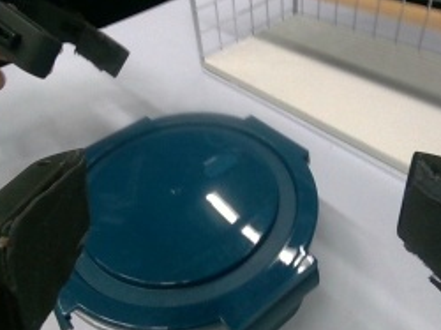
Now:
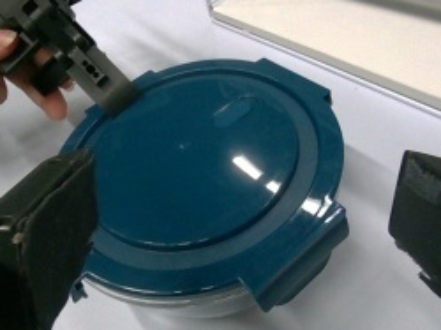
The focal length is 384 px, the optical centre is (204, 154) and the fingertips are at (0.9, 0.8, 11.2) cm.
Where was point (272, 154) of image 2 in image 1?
[255, 205]
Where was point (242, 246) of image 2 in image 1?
[223, 288]
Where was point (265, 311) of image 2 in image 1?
out of view
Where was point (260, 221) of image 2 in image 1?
[241, 266]
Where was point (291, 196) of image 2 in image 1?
[270, 246]
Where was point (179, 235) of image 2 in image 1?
[165, 274]
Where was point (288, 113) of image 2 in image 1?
[271, 169]
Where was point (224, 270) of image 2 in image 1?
[205, 310]
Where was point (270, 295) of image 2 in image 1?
out of view
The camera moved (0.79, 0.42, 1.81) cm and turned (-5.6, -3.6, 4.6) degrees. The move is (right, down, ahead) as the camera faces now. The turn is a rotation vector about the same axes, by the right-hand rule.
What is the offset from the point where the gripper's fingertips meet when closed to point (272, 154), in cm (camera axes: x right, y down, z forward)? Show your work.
Same point in image 1: (255, 205)
Lens distortion: small
Corrected for the turn = (255, 205) rotated by (5.6, 3.6, -4.6) degrees = (282, 162)
Shift in x = 282 - 272 = 10 px
Pixels from centre = 282 - 204 = 78 px
Depth = (focal length * move right - pixels from centre * move ahead) / shift = (384 * 0.79 - 78 * 1.81) / 10 = (303.36 - 141.18) / 10 = 162.18 / 10 = 16.2 cm
Right of the camera = (x - centre x) * depth / focal length = (272 - 204) * 16.2 / 384 = 2.9 cm
Down from the camera = (y - centre y) * depth / focal length = (154 - 154) * 16.2 / 384 = 0.0 cm
Offset = (right, down, depth) - fingertips = (2.9, 0.0, 16.2) - (0.9, 0.8, 11.2) = (2.0, -0.8, 5.0) cm
Between the fingers? no
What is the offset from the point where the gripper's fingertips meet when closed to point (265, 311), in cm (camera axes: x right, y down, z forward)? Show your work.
Same point in image 1: out of view, so can't triangulate
Depth ≈ 13.8 cm
Right of the camera = (x - centre x) * depth / focal length = (265 - 204) * 13.8 / 384 = 2.2 cm
Down from the camera = (y - centre y) * depth / focal length = (311 - 154) * 13.8 / 384 = 5.6 cm
Offset = (right, down, depth) - fingertips = (2.2, 5.6, 13.8) - (0.9, 0.8, 11.2) = (1.3, 4.8, 2.6) cm
Between the fingers? no
